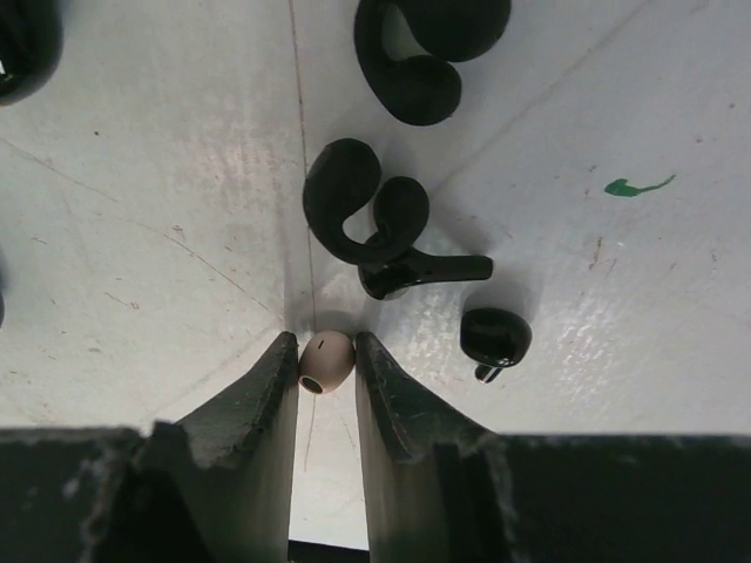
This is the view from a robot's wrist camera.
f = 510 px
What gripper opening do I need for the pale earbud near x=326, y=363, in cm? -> Approximately 1.5 cm
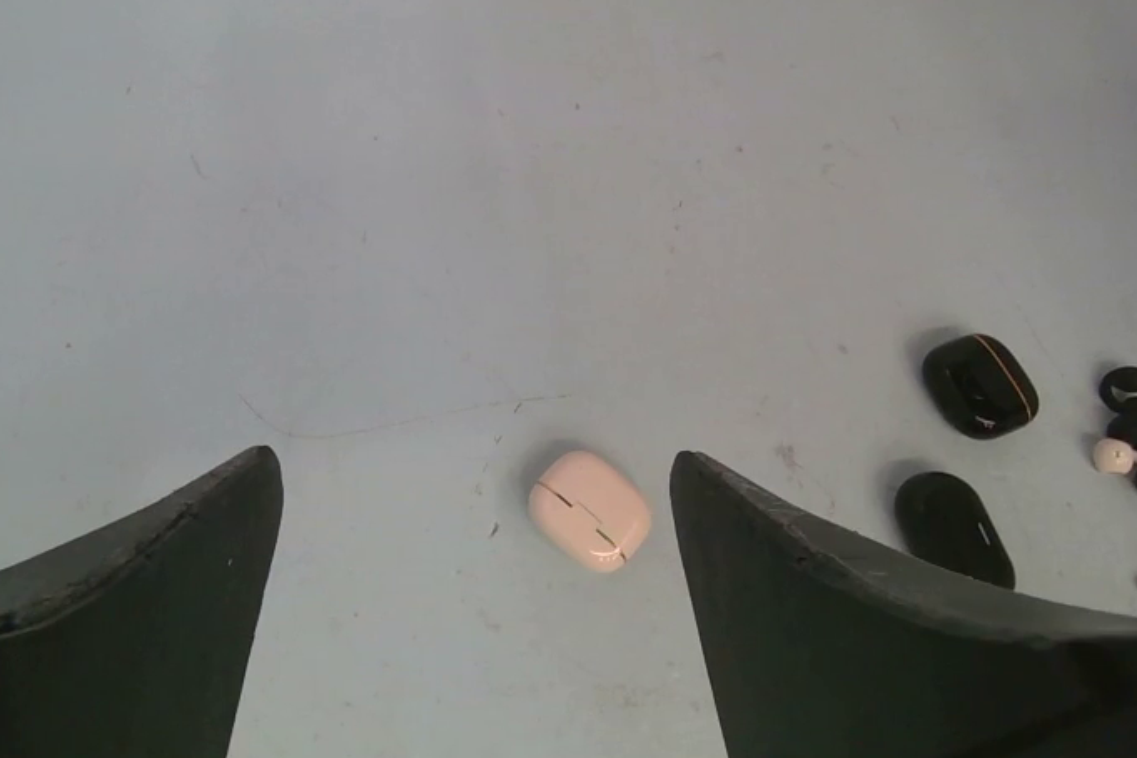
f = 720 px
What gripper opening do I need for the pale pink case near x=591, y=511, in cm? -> Approximately 5.4 cm
